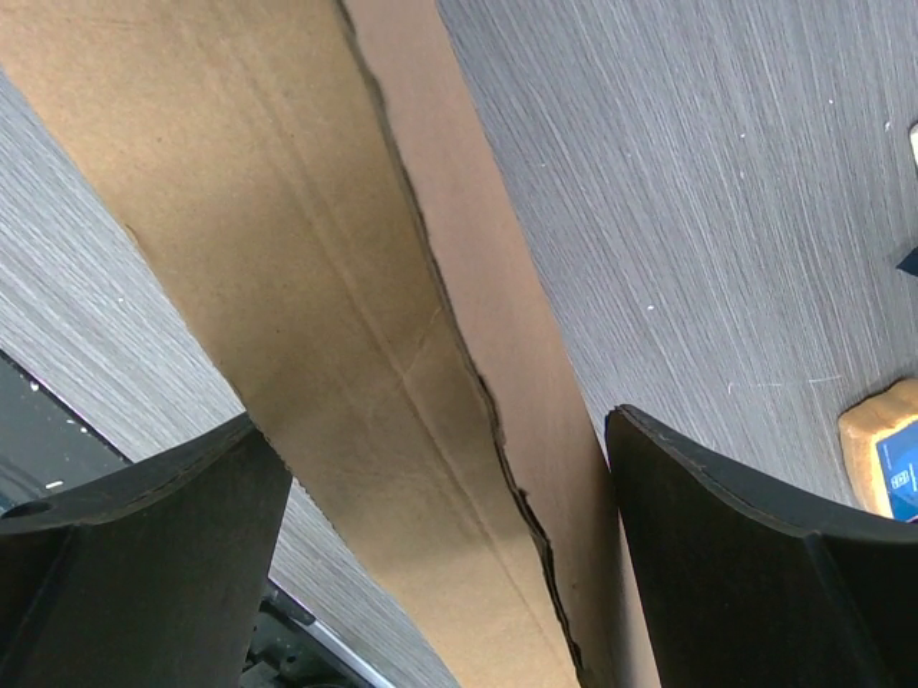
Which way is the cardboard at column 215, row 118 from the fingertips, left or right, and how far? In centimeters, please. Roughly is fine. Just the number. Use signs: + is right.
-3

